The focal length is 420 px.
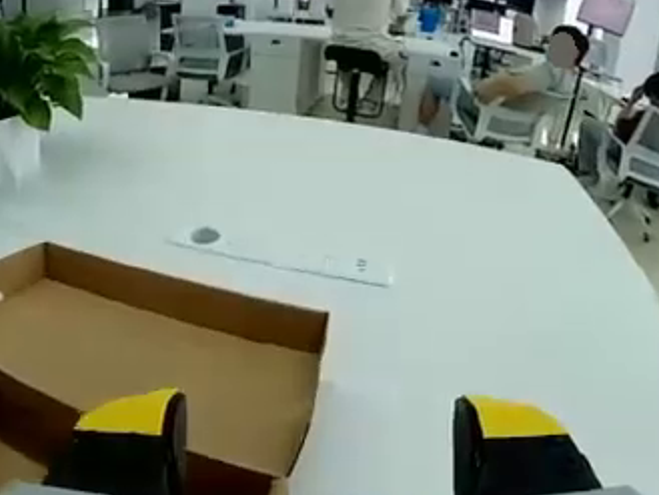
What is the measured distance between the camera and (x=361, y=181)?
2.426ft

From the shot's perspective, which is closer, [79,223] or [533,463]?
[533,463]

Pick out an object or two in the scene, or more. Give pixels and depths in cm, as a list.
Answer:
- shoe box (133, 363): 28.2 cm

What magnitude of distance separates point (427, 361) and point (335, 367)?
9.4 cm

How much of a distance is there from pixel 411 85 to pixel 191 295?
8.976 ft

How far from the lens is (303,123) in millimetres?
981

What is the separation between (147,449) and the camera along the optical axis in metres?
0.077

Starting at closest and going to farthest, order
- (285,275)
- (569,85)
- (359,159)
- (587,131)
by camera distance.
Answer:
1. (285,275)
2. (359,159)
3. (569,85)
4. (587,131)

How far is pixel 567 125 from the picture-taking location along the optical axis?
2963mm

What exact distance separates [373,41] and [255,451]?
2497 mm

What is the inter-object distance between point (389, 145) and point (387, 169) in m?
0.143

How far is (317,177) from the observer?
2.405 ft

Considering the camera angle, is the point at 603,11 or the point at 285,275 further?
the point at 603,11

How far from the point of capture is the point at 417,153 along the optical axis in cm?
88.8

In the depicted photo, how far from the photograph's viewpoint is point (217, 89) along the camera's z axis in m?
3.096

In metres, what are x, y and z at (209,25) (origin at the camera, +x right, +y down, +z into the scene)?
(-0.899, -1.673, 2.787)

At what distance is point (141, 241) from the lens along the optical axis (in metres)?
0.521

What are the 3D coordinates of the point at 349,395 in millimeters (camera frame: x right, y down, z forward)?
(19, 134, 367)
